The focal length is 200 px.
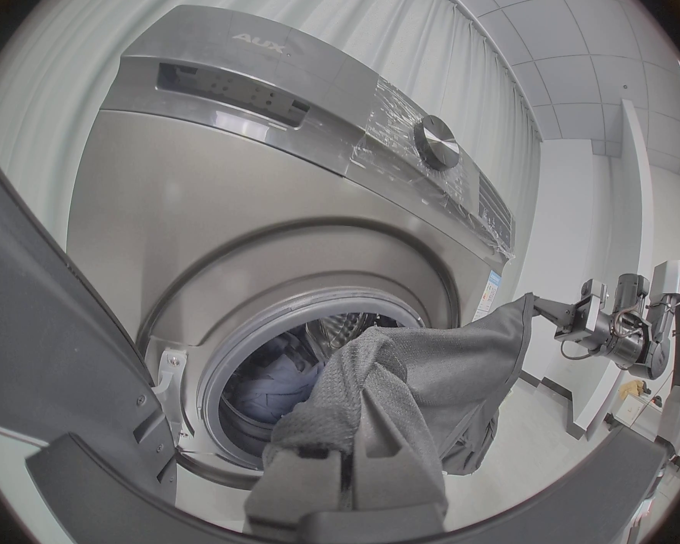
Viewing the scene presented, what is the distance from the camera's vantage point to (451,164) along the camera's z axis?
0.571ft

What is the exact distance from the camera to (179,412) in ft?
0.47

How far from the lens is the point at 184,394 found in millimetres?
144

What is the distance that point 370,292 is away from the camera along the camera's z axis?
0.667 feet

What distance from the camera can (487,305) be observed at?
0.32 metres

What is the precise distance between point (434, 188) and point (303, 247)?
0.482ft

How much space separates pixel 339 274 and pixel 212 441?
24.9 centimetres

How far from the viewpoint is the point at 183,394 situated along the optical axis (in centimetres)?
14.4

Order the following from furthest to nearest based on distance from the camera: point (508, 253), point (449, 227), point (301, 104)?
point (508, 253), point (449, 227), point (301, 104)

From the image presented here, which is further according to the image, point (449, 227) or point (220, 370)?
point (449, 227)

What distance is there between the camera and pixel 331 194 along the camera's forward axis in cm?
15.3

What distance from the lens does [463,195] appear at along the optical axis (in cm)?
20.8

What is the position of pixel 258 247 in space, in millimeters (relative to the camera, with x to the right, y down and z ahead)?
(-64, -19, 149)

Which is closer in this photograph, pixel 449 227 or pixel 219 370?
pixel 219 370

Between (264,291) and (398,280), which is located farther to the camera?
(398,280)

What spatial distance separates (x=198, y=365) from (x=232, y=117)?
0.670ft

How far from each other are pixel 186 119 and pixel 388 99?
0.17 metres

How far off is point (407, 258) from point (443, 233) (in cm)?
5.6

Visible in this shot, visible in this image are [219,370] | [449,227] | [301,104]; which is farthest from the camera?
[449,227]

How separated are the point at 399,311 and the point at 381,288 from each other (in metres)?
0.04

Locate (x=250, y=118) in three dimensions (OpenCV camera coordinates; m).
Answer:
(-0.063, -0.109, 0.113)

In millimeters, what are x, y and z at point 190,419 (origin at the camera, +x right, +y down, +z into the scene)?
(-160, 157, 150)

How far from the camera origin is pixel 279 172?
5.23 inches
